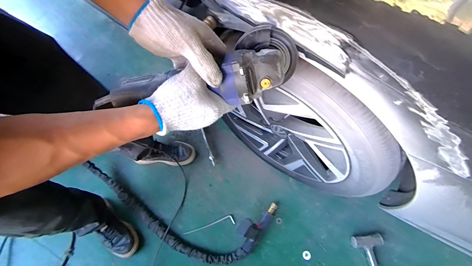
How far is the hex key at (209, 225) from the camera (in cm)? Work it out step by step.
Edge pixels: (183, 233), (235, 222)
Physical span: about 21.2 cm
Span in the image = sqrt((235 - 183)^2 + (233 - 222)^2) = 53 px
Focal length: about 240 px
Depth = focal length * physical span / span in the image = 240 * 21.2 / 53 = 96.0 cm
